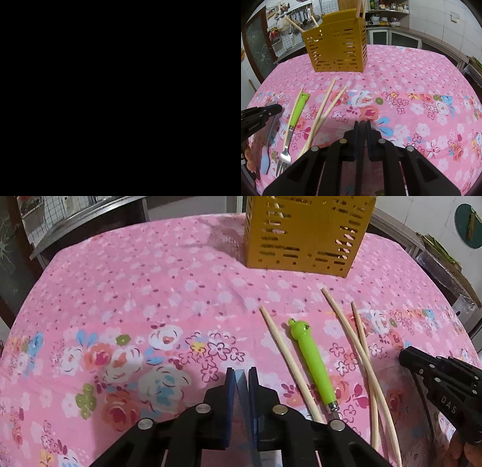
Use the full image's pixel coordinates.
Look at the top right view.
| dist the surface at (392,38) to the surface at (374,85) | 126 centimetres. |
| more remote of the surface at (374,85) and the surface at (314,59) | The surface at (314,59). |
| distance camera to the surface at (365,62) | 23 centimetres. |
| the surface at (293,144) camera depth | 11 centimetres. |
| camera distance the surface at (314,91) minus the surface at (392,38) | -86 centimetres. |
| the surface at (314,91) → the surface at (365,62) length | 15 centimetres. |
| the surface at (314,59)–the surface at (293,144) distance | 22 centimetres. |
